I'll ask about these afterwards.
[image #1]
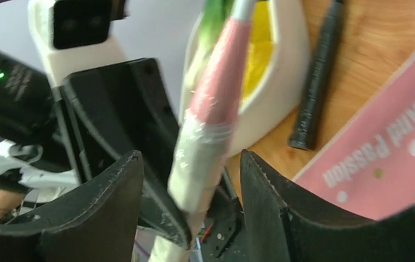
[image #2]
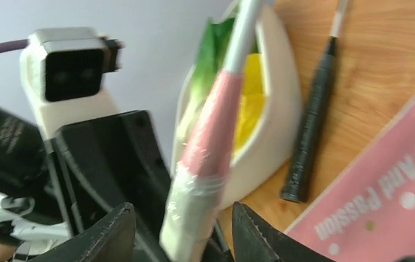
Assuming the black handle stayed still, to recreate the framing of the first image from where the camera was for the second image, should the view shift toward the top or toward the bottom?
toward the bottom

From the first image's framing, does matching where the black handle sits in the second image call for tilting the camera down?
no

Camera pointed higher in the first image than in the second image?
no

